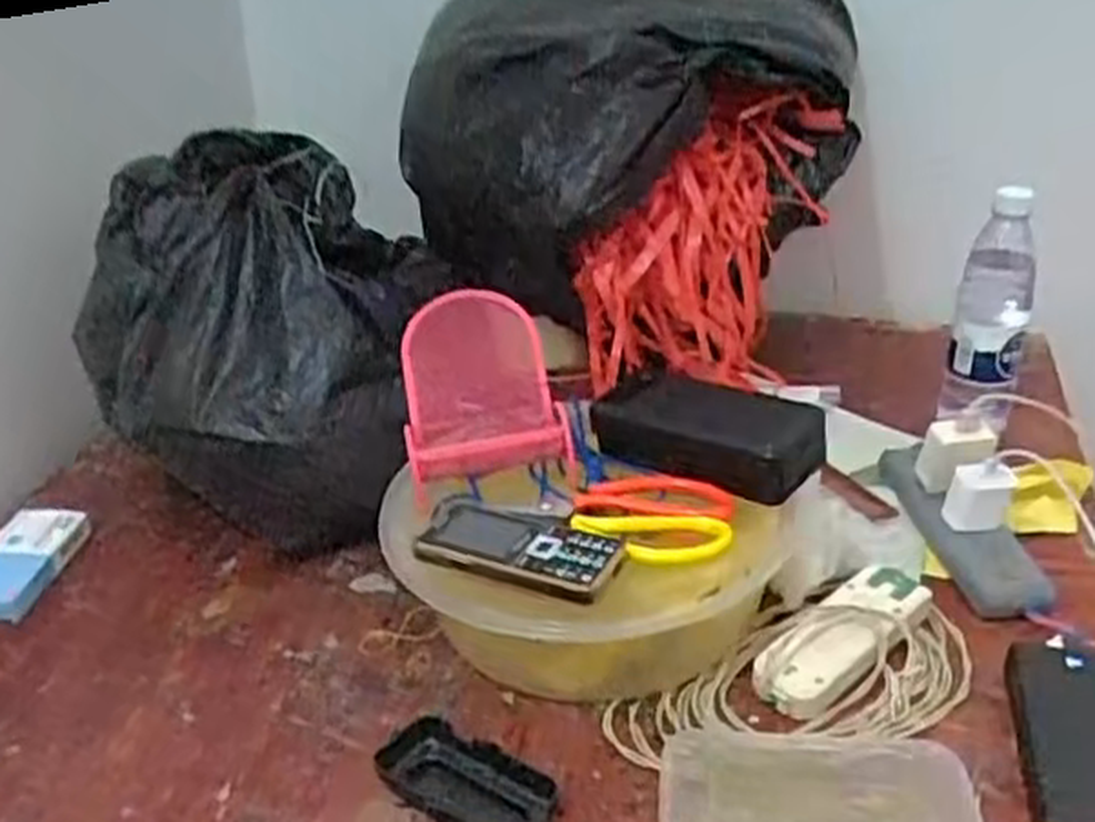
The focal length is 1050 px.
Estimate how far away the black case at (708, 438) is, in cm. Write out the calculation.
Edges: (590, 408), (825, 463)
Real size across the view: about 17.2 cm
Size in the image = sqrt((825 - 590)^2 + (463 - 408)^2) = 241 px
Distance from the camera = focal length * real size / size in the image = 1050 * 17.2 / 241 = 74.9 cm
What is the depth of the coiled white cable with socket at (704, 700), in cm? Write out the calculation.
Edges: (634, 763), (942, 612)
Real size across the view: about 22.6 cm
Size in the image = sqrt((942 - 634)^2 + (763 - 612)^2) = 343 px
Distance from the camera = focal length * real size / size in the image = 1050 * 22.6 / 343 = 69.2 cm
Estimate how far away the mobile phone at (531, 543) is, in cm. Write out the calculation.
Edges: (429, 520), (614, 573)
Real size across the view: about 12.2 cm
Size in the image = sqrt((614 - 429)^2 + (573 - 520)^2) = 192 px
Distance from the camera = focal length * real size / size in the image = 1050 * 12.2 / 192 = 66.7 cm
